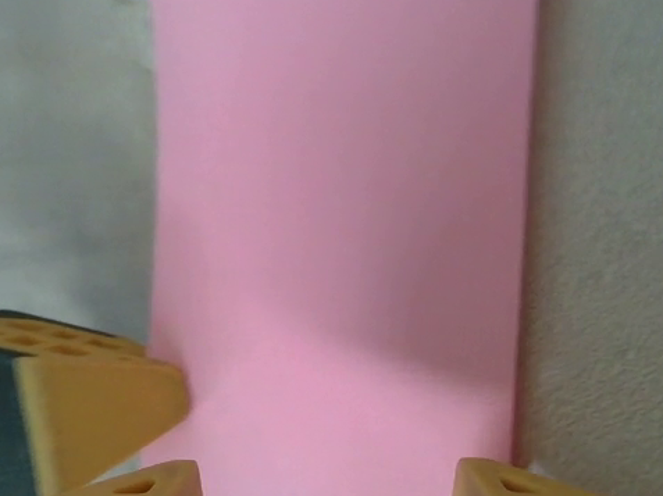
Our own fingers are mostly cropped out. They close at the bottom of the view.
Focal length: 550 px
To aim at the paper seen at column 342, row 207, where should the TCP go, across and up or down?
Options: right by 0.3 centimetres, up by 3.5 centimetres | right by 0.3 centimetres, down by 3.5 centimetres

right by 0.3 centimetres, up by 3.5 centimetres

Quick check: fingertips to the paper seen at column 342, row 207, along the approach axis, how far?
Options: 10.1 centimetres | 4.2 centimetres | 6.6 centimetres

4.2 centimetres

